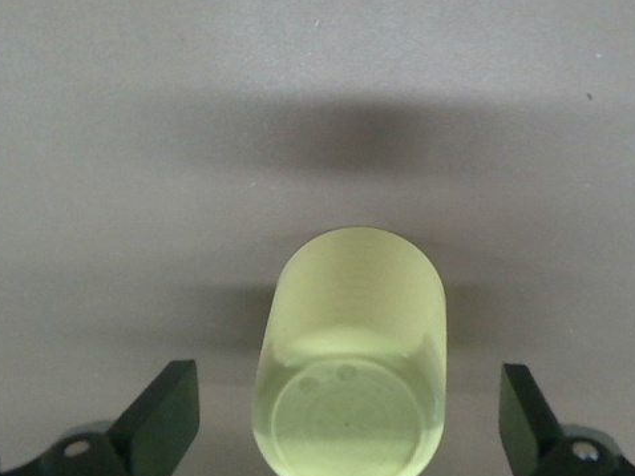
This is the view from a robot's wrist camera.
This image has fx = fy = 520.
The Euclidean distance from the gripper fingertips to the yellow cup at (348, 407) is 1.8 cm.
